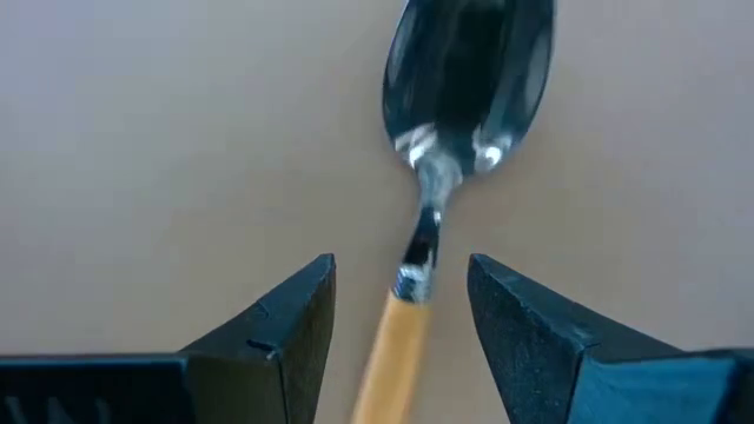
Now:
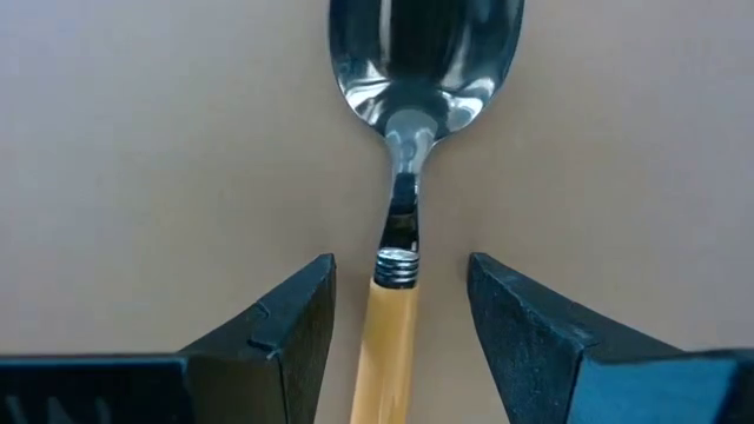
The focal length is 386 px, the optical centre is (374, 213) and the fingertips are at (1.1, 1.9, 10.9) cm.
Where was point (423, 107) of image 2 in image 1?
[454, 151]
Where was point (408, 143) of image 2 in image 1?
[436, 180]
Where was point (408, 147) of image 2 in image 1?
[436, 184]
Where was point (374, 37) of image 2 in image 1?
[423, 95]
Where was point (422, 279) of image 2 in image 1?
[437, 298]
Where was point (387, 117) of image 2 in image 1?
[421, 158]
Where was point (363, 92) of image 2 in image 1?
[403, 139]
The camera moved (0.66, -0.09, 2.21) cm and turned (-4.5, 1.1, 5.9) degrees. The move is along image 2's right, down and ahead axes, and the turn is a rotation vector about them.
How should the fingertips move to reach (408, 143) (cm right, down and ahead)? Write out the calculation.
Same point in image 1: (436, 180)
Lens distortion: small
Corrected for the turn = (436, 180) rotated by (4.5, -1.1, -5.9) degrees = (424, 143)
Shift in x = 424 - 408 = 16 px
Pixels from centre = 424 - 374 = 50 px
Depth = (focal length · move right - pixels from centre · move ahead) / shift = (386 · 0.66 - 50 · 2.21) / 16 = (254.76 - 110.5) / 16 = 144.26 / 16 = 9.0 cm
Right of the camera = (x - centre x) · depth / focal length = (408 - 374) · 9.0 / 386 = 0.8 cm
Down from the camera = (y - centre y) · depth / focal length = (143 - 213) · 9.0 / 386 = -1.6 cm
Offset = (right, down, depth) - fingertips = (0.8, -1.6, 9.0) - (1.1, 1.9, 10.9) = (-0.3, -3.5, -1.9) cm
Between the fingers? no
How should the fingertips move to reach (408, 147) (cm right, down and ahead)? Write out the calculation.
Same point in image 1: (436, 184)
Lens distortion: small
Corrected for the turn = (436, 184) rotated by (4.5, -1.1, -5.9) degrees = (424, 148)
Shift in x = 424 - 408 = 16 px
Pixels from centre = 424 - 374 = 50 px
Depth = (focal length · move right - pixels from centre · move ahead) / shift = (386 · 0.66 - 50 · 2.21) / 16 = (254.76 - 110.5) / 16 = 144.26 / 16 = 9.0 cm
Right of the camera = (x - centre x) · depth / focal length = (408 - 374) · 9.0 / 386 = 0.8 cm
Down from the camera = (y - centre y) · depth / focal length = (147 - 213) · 9.0 / 386 = -1.5 cm
Offset = (right, down, depth) - fingertips = (0.8, -1.5, 9.0) - (1.1, 1.9, 10.9) = (-0.3, -3.4, -1.9) cm
Between the fingers? no
